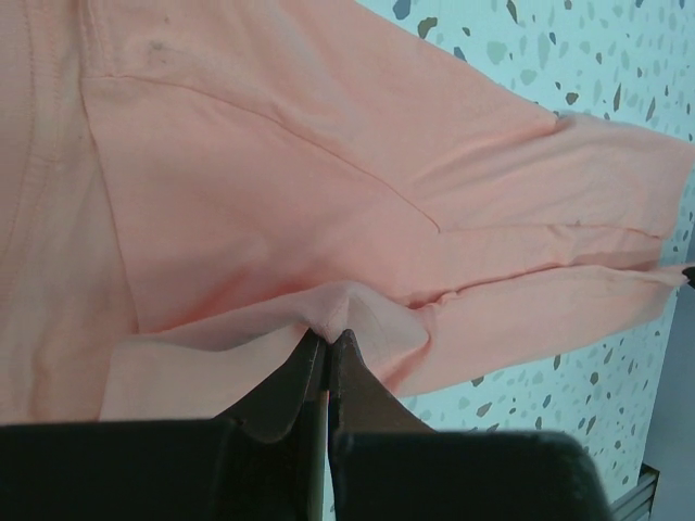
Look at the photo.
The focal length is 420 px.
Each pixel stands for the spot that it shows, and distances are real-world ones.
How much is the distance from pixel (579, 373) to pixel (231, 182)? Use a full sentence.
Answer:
The straight-line distance between pixel (579, 373) and pixel (231, 182) is 44.4 cm.
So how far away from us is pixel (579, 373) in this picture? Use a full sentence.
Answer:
From where the picture was taken, pixel (579, 373) is about 47.9 cm away.
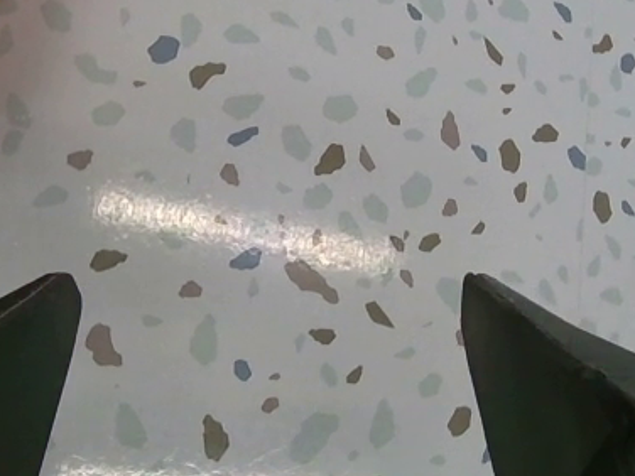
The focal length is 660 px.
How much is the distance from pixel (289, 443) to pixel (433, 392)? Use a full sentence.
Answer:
The straight-line distance between pixel (289, 443) and pixel (433, 392) is 7.8 cm.
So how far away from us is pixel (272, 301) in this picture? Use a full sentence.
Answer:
From where the picture was taken, pixel (272, 301) is about 30.6 cm away.
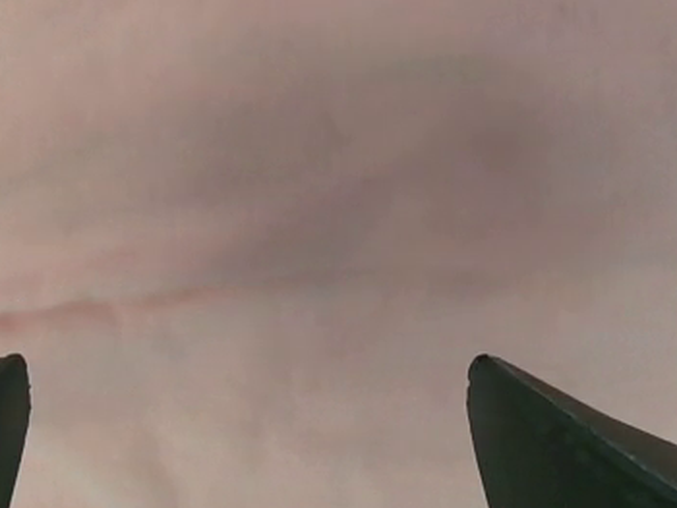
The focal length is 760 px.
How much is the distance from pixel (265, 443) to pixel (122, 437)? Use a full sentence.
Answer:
The straight-line distance between pixel (265, 443) and pixel (122, 437) is 4.2 cm.
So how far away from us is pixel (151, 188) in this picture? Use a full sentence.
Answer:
From where the picture was taken, pixel (151, 188) is about 18.4 cm away.
